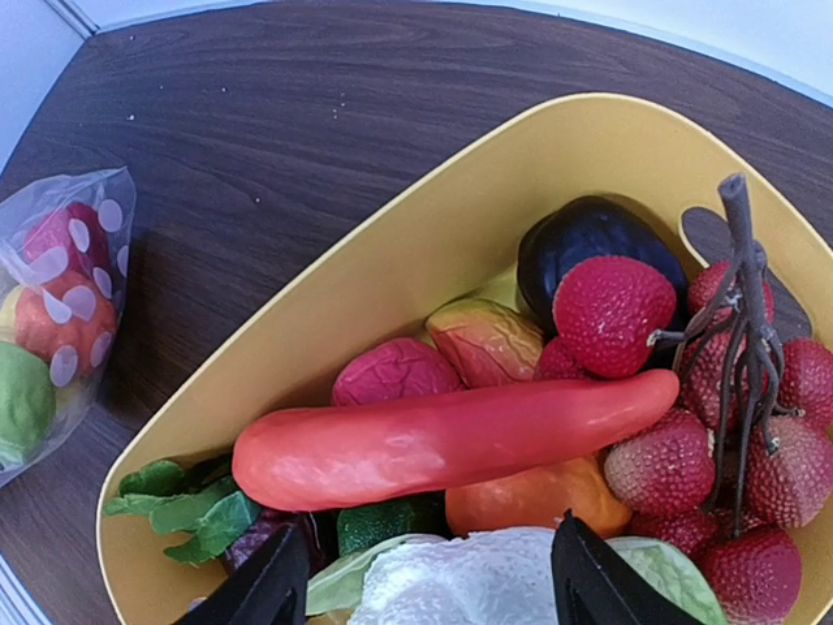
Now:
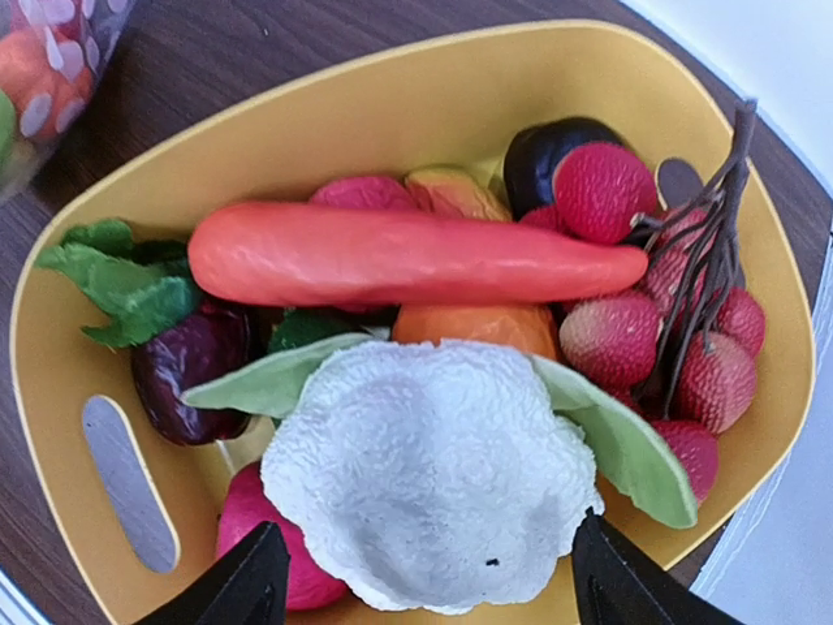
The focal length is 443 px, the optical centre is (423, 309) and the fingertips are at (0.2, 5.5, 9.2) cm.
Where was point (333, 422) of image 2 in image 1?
out of view
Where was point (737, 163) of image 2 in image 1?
[745, 260]
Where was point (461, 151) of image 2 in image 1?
[477, 268]
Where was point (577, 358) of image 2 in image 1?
[625, 501]
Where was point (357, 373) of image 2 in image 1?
[396, 579]
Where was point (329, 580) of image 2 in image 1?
out of view
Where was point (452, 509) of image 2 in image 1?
out of view
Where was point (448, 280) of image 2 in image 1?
[465, 469]
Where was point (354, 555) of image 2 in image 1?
out of view
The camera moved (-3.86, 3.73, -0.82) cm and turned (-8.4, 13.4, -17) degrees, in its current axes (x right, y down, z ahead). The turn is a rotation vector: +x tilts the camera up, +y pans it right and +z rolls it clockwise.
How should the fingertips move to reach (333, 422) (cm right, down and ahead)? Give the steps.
Match in image 1: out of view, so can't triangulate
Depth ≈ 12.1 cm
Right of the camera = (x − centre x) × depth / focal length = (333 − 423) × 12.1 / 443 = -2.5 cm
Down from the camera = (y − centre y) × depth / focal length = (422 − 309) × 12.1 / 443 = 3.1 cm
From the fingertips = (right, down, depth) − fingertips = (-2.5, 3.1, 12.1) − (0.2, 5.5, 9.2) = (-2.7, -2.4, 2.9) cm
Is that point where the fingertips would close? no
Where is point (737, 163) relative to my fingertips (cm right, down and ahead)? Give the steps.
Match in image 1: (745, 260)
Lens distortion: too large to triangulate
Depth ≈ 10.2 cm
Right of the camera ≈ 9.2 cm
Down from the camera ≈ -4.3 cm
From the fingertips = (right, down, depth) − fingertips = (9.2, -4.3, 10.2) − (0.2, 5.5, 9.2) = (9.0, -9.8, 1.0) cm
Is that point where the fingertips would close? no
